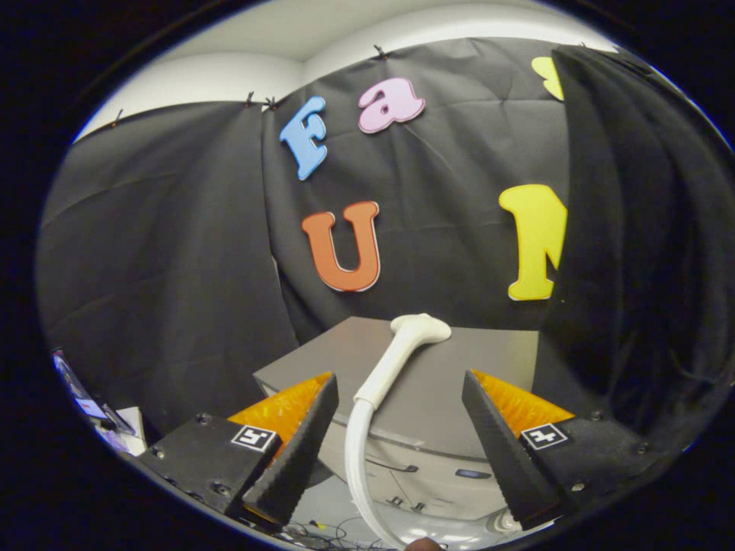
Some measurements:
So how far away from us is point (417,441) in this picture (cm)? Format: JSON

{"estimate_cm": 17.4}

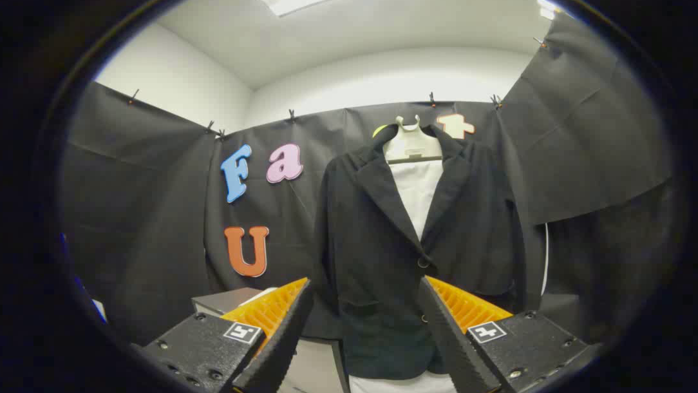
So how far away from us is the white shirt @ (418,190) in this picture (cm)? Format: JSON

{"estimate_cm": 39.2}

